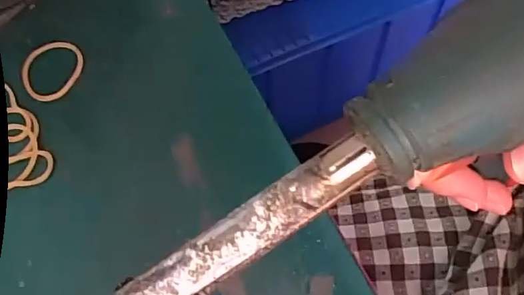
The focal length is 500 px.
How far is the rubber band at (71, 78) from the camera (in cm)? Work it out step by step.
Opposite edges: (20, 70), (82, 70)
Actual size ≈ 3.2 cm
Size in pixels = 82 - 20 = 62 px
Depth = focal length * actual size / size in pixels = 500 * 3.2 / 62 = 25.8 cm
